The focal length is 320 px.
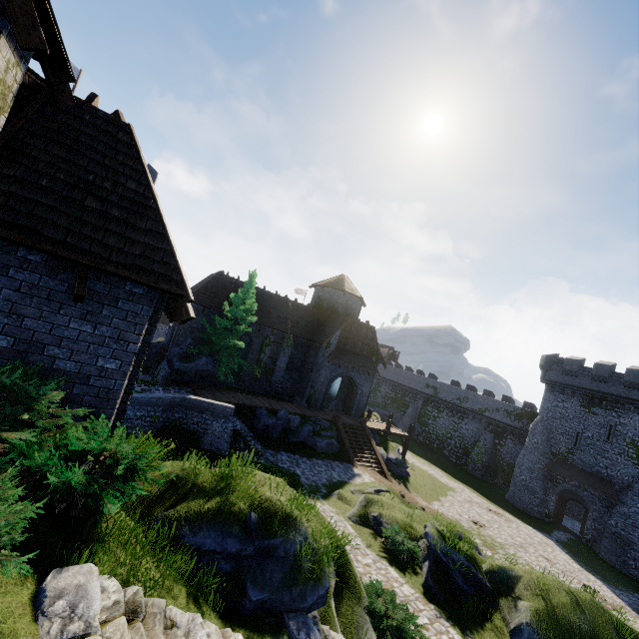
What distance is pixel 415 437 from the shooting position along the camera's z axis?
52.6 meters

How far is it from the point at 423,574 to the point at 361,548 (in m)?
2.47

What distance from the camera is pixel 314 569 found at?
6.83m

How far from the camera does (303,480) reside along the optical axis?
18516 mm

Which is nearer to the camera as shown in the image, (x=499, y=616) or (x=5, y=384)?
(x=5, y=384)

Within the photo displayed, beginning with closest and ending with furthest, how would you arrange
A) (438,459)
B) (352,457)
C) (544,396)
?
(352,457) < (544,396) < (438,459)

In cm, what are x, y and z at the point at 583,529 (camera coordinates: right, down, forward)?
(2517, 2003, 3045)

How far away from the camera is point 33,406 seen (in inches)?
172

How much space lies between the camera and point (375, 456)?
26.0 m

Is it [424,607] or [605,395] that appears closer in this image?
[424,607]

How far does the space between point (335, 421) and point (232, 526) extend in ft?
69.5

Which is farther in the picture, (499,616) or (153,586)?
(499,616)

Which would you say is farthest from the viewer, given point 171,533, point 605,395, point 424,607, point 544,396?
point 544,396

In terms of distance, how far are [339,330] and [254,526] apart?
23432 millimetres

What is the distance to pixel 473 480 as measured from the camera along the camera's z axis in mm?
38406

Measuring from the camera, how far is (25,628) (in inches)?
110

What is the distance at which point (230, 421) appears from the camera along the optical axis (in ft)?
62.9

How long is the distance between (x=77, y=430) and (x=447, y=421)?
5145 cm

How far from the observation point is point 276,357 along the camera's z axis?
30.0 metres

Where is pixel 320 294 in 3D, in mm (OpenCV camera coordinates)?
(160, -2719, 34125)

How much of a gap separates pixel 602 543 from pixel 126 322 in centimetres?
4147

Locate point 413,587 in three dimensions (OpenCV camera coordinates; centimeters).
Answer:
(342, 971, 1158)

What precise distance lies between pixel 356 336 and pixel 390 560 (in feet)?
64.0
